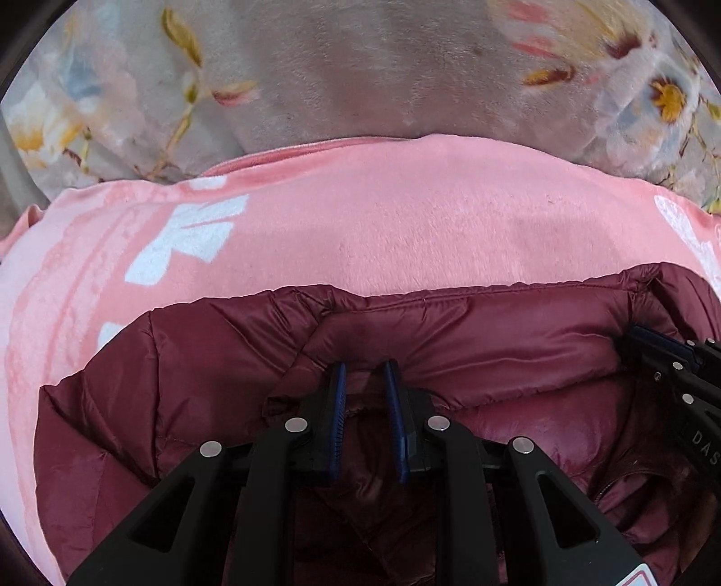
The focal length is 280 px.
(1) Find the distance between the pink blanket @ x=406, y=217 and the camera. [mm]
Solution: ~155 millimetres
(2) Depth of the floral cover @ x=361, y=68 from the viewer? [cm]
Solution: ~14.7 centimetres
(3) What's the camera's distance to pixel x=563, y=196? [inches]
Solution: ~6.1 inches
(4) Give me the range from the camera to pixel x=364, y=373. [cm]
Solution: ~11.1 centimetres
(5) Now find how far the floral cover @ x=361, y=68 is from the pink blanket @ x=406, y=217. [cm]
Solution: ~12.0 centimetres
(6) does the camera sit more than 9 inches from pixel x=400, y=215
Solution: no
